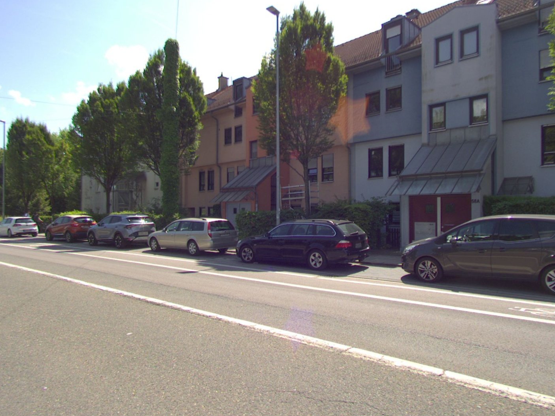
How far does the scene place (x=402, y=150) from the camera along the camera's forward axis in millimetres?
18667

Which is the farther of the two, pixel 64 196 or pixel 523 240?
pixel 64 196

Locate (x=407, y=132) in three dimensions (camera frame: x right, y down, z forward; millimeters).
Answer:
(6014, -3404, 18243)

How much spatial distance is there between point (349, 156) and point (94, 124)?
18164mm

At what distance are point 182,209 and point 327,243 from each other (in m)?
19.0

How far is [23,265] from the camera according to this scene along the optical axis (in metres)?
11.4

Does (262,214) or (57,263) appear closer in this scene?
(57,263)

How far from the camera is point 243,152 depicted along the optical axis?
2649cm

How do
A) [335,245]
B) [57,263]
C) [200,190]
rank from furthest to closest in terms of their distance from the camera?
[200,190] > [57,263] > [335,245]

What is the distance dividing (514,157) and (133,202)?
31925 mm

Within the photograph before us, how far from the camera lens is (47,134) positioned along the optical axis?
35103 millimetres

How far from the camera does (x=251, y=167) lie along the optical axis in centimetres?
2470

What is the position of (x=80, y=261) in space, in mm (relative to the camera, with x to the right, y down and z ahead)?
(-6333, 1687, 12714)

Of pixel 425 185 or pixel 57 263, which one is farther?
pixel 425 185

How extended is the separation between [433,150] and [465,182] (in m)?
2.74

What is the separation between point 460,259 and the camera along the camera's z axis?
9078 millimetres

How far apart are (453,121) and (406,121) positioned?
2.52m

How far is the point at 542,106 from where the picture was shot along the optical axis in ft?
47.6

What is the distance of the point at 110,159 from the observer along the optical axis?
2860 centimetres

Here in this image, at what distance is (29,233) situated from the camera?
28275 millimetres

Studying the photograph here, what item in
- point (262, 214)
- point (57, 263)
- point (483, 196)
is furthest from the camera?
point (262, 214)

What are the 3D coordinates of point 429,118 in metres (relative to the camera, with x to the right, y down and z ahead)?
(6.48, -3.71, 16.85)

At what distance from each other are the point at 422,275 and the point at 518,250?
7.18ft
